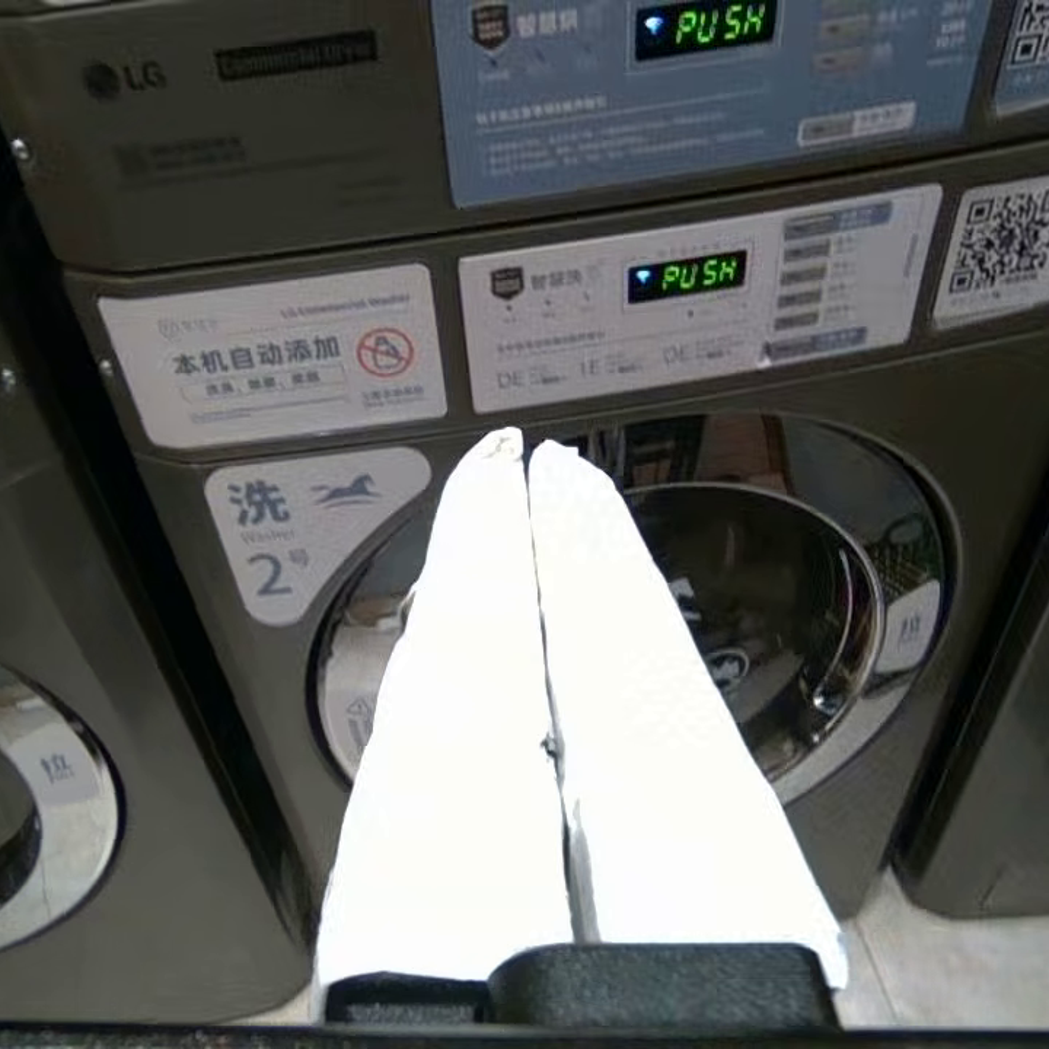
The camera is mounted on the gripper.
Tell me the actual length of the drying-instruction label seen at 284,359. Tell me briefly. The length of the drying-instruction label seen at 284,359 is about 19cm.
